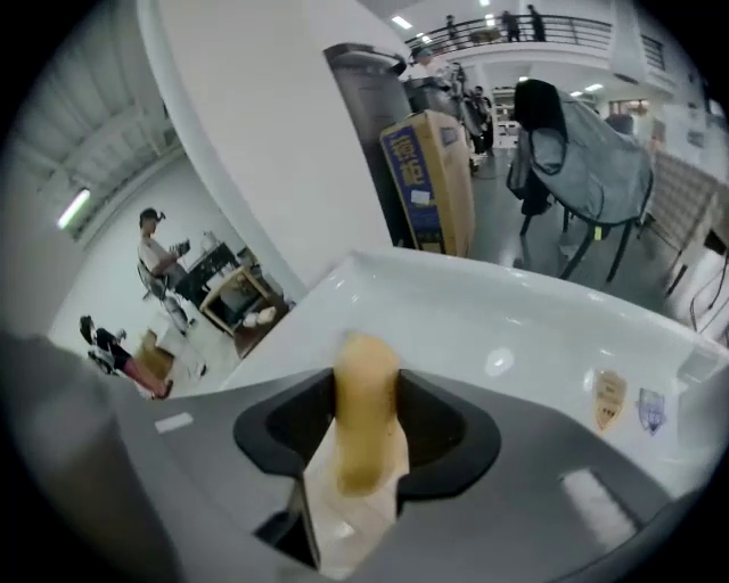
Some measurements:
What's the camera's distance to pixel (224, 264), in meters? 1.09 meters from the camera.
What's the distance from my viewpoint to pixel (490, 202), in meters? Close to 1.19 meters.
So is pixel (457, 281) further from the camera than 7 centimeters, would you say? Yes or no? yes
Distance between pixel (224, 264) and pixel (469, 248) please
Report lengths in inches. Around 66 inches.
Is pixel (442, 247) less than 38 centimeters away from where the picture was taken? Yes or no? no
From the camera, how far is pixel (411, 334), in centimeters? That's 16 centimeters.
